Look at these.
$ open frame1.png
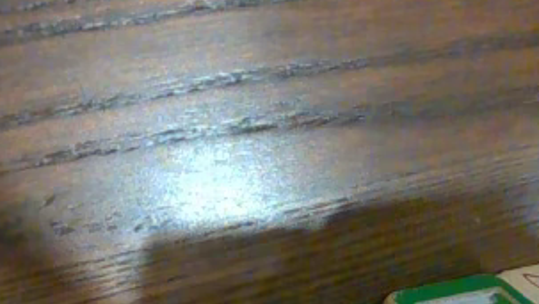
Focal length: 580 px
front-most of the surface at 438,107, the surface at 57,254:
The surface at 57,254.
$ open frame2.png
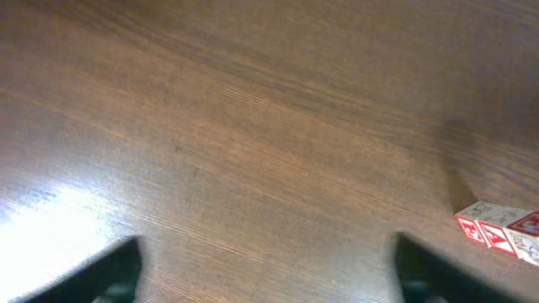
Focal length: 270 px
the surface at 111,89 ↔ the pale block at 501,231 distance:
0.408 m.
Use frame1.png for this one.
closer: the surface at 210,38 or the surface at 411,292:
The surface at 210,38.
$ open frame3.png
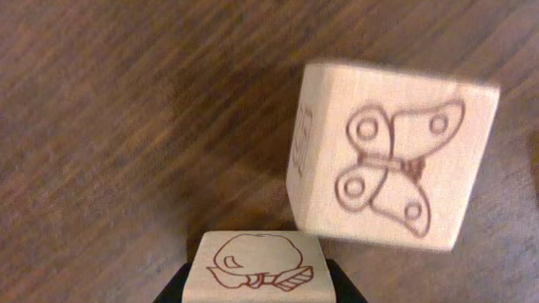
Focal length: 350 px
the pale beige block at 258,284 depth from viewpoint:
0.071 m.
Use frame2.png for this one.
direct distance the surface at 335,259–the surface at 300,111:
0.163 m.
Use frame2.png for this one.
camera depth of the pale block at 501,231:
0.235 m.
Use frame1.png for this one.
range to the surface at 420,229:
0.105 m.
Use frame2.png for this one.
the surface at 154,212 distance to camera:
0.298 m.
